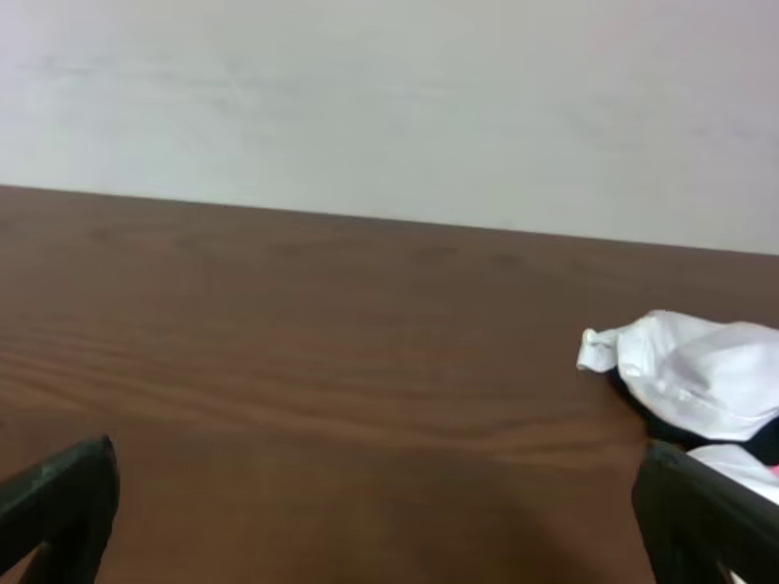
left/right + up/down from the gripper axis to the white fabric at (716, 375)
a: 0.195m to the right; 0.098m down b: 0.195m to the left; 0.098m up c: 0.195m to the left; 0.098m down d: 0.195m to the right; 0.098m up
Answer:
a
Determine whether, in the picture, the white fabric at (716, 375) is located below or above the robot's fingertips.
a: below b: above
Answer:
b
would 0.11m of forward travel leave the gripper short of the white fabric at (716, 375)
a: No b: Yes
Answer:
b
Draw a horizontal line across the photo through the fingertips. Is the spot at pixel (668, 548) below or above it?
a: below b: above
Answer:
a
